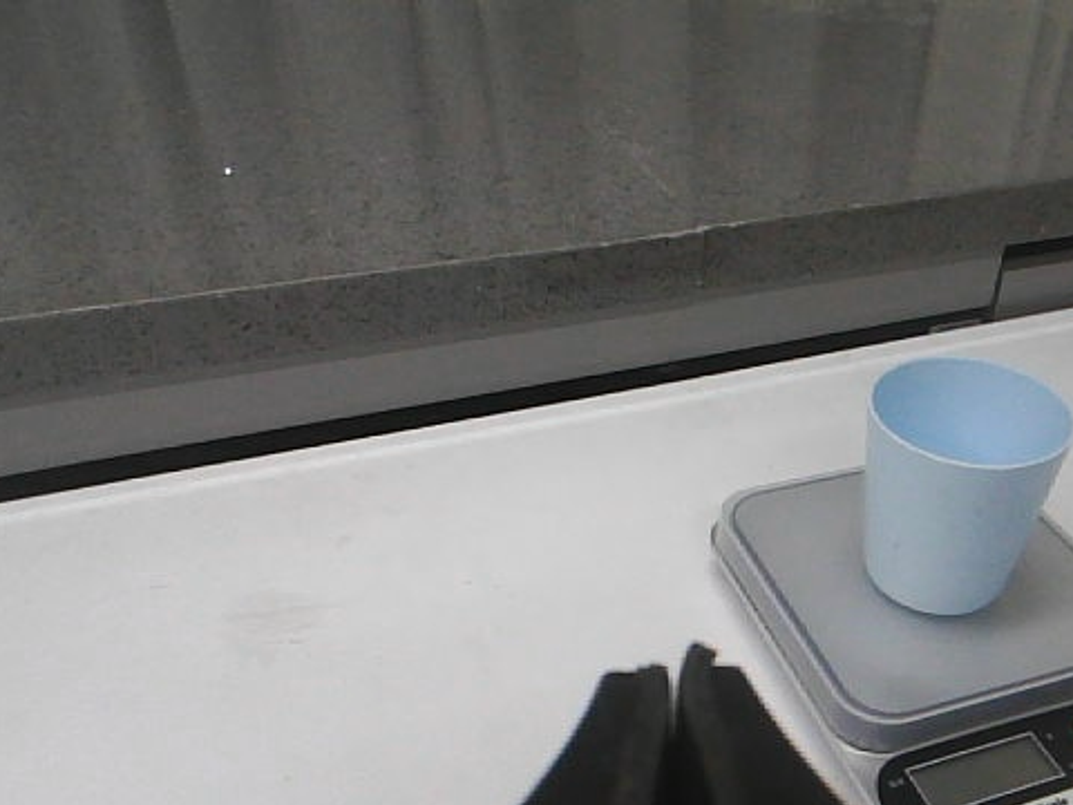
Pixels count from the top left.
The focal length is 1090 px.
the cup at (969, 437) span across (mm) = 67
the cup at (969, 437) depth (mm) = 441
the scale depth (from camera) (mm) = 409
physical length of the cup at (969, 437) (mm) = 99
